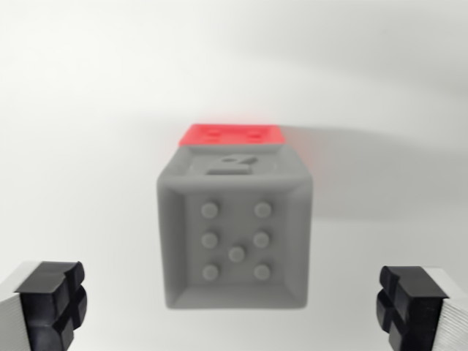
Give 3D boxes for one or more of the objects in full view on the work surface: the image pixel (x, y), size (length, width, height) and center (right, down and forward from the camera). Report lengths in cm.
- gray toy block: [235, 220], [5.4, 5.3, 10.9], [0.2, 1.0, 18.5] cm

